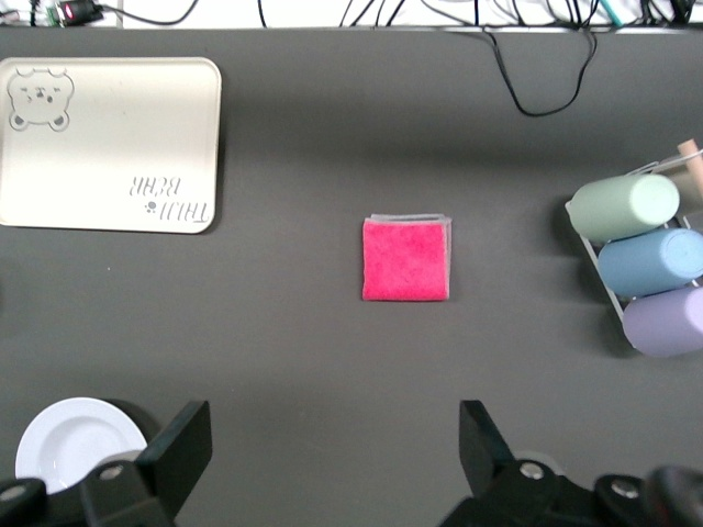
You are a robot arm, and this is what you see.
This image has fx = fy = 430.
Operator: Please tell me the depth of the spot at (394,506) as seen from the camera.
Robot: Depth: 61.5 centimetres.
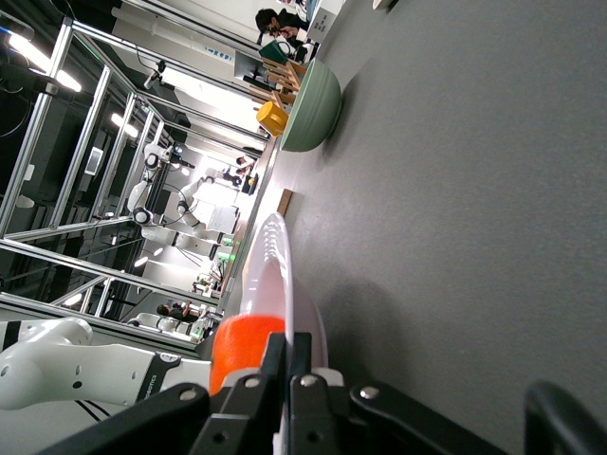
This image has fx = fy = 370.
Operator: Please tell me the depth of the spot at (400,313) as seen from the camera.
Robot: Depth: 17.8 centimetres.
